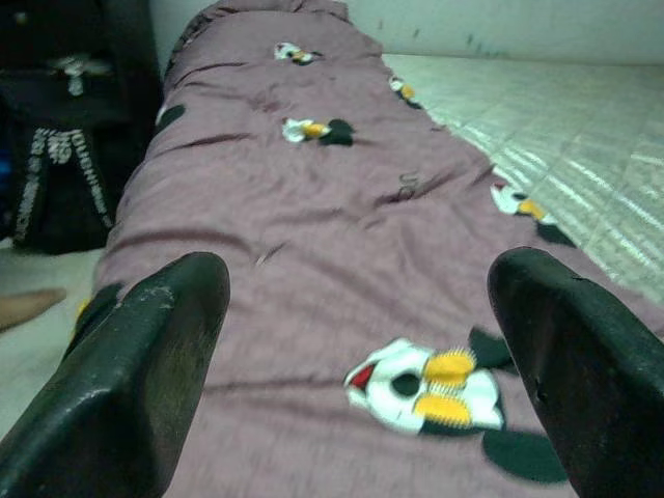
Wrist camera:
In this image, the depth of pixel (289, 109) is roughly 74.3 centimeters.
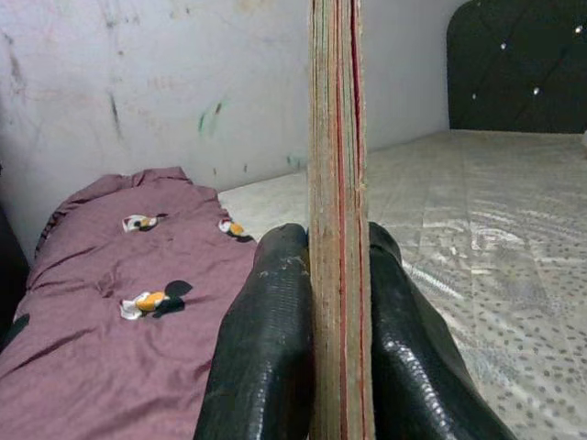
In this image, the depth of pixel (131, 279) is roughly 74.1 centimeters.
